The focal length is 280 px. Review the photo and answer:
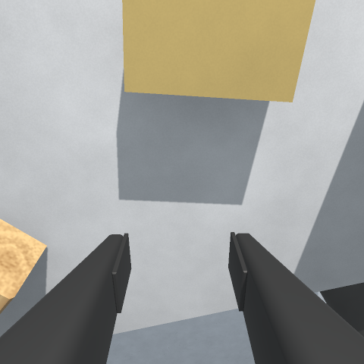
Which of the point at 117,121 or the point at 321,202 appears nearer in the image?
the point at 117,121

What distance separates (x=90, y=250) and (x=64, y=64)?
4.62 inches

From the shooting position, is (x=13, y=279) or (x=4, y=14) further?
(x=13, y=279)

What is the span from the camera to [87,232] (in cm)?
18.7

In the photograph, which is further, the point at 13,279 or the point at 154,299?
the point at 154,299

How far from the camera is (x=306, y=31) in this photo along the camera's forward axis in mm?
113

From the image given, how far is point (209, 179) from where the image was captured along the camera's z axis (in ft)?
0.566

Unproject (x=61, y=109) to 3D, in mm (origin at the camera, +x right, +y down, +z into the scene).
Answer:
(-64, -39, 152)

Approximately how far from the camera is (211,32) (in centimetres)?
11.2

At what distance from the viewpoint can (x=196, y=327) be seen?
55.43 inches

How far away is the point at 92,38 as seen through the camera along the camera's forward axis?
0.138 m

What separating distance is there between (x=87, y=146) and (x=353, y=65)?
0.486ft

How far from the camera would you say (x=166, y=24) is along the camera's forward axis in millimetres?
111

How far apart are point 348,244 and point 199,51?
16.6 cm

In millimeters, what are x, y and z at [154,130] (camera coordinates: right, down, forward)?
(-15, -29, 159)

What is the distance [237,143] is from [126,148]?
0.208 ft

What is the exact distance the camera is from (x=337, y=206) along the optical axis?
18.3 cm
